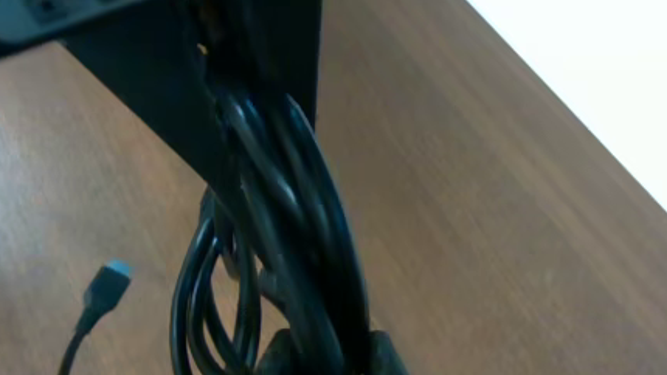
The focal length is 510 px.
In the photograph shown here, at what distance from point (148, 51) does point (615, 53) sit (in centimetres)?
61.0

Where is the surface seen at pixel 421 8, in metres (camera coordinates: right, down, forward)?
(0.120, -0.244, 0.683)

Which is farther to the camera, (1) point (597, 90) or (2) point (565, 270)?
(1) point (597, 90)

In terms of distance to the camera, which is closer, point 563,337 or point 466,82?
point 563,337

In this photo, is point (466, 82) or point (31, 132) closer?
point (31, 132)

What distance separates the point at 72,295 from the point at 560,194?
500 mm

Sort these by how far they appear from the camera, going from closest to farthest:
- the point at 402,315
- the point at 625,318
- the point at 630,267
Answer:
the point at 402,315 → the point at 625,318 → the point at 630,267

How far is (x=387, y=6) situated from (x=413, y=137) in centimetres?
21.5

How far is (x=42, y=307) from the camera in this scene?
0.398m

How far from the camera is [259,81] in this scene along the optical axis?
97 millimetres

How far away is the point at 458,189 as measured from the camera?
539 mm

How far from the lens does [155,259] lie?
1.428 feet

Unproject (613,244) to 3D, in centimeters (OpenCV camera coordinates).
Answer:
(30.5, 6.2, 54.5)

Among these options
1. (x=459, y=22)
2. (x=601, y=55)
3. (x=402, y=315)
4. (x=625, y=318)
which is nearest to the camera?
(x=402, y=315)

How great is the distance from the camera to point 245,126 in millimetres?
94

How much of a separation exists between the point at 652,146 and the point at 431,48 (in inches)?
11.13

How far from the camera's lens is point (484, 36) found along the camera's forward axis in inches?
26.73

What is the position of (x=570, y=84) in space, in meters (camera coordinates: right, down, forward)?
(0.298, -0.130, 0.629)

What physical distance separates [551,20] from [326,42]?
0.917 feet

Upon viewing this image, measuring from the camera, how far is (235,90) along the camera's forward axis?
0.313 feet

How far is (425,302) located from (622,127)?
1.113 ft

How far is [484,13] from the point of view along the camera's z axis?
697mm

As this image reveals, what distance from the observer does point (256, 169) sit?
0.095 metres
